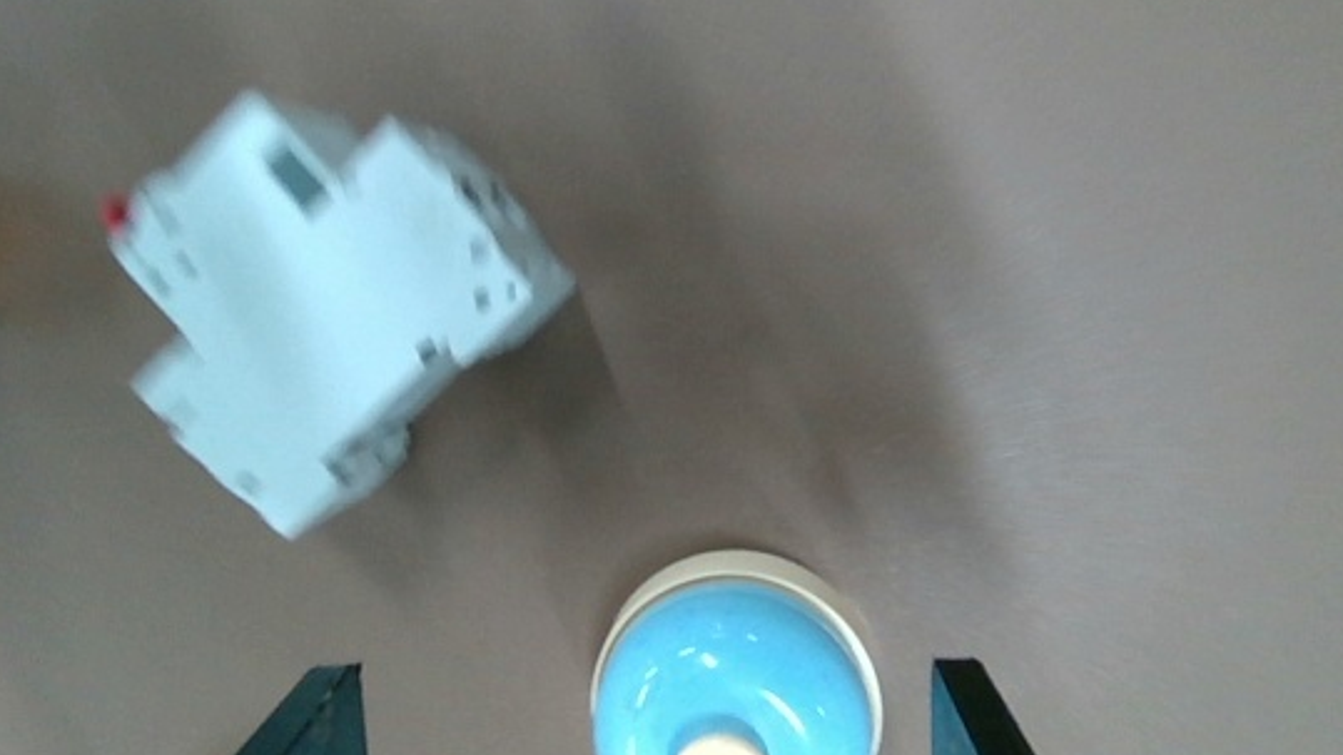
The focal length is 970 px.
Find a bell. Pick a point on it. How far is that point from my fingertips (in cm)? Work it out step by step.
Where the fingertips would meet: at (647, 679), depth ≈ 16.4 cm
Bell: at (736, 711), depth ≈ 18.6 cm
Forward = object depth - fingertip depth = 18.6 - 16.4 = 2.2 cm
Right of the fingertips ≈ 1.6 cm
Down from the fingertips ≈ 1.4 cm
Straight-line distance = √(forward² + right² + down²) = √(2.2² + 1.6² + 1.4²) = 3.1 cm
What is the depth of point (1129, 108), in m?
0.201
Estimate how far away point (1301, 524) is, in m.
0.205
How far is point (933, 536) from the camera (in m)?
0.213
